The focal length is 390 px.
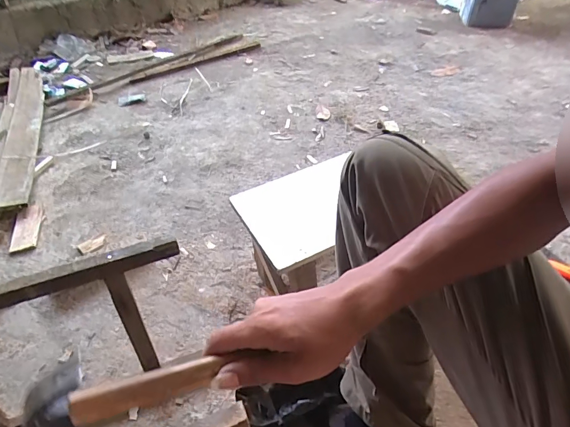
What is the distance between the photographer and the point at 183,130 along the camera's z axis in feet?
4.664

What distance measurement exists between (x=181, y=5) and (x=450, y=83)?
1.364 m

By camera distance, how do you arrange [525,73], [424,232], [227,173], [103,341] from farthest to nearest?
[525,73]
[227,173]
[103,341]
[424,232]

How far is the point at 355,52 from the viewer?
1.873 m

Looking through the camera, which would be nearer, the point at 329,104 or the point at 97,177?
the point at 97,177

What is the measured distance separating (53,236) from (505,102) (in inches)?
65.80

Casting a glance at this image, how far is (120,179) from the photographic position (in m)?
1.232

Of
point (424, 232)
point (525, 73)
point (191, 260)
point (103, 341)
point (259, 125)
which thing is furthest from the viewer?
point (525, 73)

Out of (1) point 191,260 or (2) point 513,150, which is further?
(2) point 513,150

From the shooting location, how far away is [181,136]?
1.365 meters

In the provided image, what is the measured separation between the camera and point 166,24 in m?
1.992

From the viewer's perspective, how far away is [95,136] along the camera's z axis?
1379 mm

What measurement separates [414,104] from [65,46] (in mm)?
1635

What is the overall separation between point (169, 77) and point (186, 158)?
1.899 ft

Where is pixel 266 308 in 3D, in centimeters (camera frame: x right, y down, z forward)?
(-1.5, 7.8, 32.0)

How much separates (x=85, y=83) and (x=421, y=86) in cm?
144.4

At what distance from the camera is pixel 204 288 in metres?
0.926

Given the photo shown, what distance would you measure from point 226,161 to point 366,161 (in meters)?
0.878

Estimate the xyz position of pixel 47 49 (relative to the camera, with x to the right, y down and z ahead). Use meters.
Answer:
(-1.128, -0.782, 1.827)

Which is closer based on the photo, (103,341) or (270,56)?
(103,341)

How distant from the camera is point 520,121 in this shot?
1.428 meters

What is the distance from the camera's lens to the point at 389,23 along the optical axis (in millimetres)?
2212

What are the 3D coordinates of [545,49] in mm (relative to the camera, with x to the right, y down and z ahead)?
(1312, -826, 1937)
